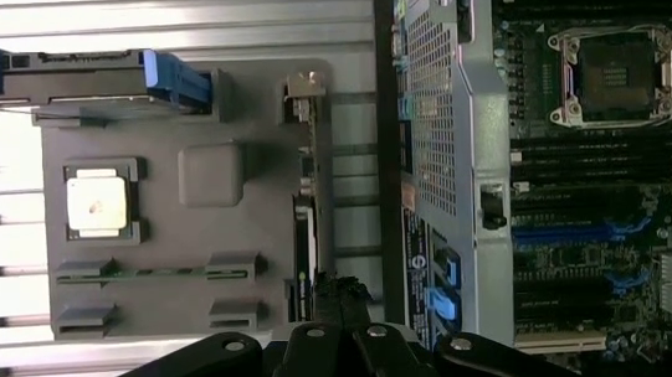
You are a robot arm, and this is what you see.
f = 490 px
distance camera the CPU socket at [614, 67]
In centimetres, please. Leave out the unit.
36.2

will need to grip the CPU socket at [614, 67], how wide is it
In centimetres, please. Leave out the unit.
8.1

